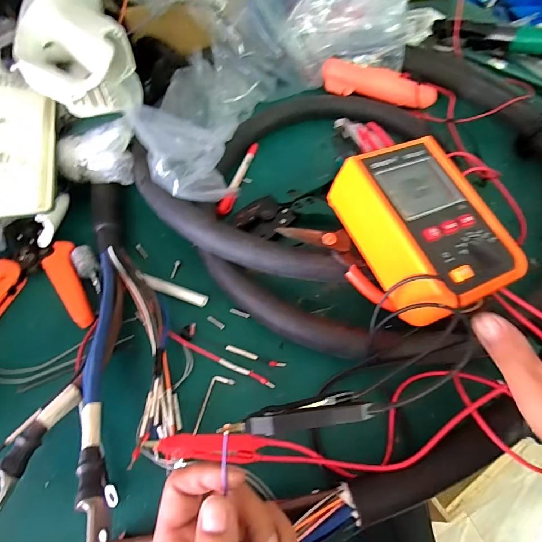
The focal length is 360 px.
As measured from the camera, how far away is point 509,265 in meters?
0.300

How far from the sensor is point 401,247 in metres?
0.298

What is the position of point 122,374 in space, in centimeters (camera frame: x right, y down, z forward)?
(-13.9, 9.7, 33.7)

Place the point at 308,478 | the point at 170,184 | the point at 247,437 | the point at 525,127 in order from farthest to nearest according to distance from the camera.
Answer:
the point at 525,127, the point at 170,184, the point at 308,478, the point at 247,437

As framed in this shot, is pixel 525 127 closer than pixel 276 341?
No

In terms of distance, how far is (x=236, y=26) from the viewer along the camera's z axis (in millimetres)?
494

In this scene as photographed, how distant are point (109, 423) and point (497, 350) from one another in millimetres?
306

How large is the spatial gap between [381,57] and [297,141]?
0.244 meters

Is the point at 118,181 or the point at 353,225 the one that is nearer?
the point at 353,225

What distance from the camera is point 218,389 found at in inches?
13.18

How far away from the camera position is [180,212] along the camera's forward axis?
0.373 metres

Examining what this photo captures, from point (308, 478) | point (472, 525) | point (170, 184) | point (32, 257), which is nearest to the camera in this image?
point (308, 478)

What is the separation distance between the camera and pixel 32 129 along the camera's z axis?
1.314ft

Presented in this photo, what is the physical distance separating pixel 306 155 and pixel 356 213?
0.551 feet

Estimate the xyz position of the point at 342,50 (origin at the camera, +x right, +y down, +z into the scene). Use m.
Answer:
(0.117, -0.357, 0.583)

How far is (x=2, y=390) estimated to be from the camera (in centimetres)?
32.7

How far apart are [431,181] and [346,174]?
3.12 inches

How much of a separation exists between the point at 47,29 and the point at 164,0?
0.603ft

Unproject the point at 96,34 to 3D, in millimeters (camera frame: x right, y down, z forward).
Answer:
(-184, -250, 380)

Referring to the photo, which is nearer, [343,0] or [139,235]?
[139,235]

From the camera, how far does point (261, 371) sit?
34.4cm

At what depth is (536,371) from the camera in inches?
8.64

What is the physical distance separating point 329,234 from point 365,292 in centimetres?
6.6
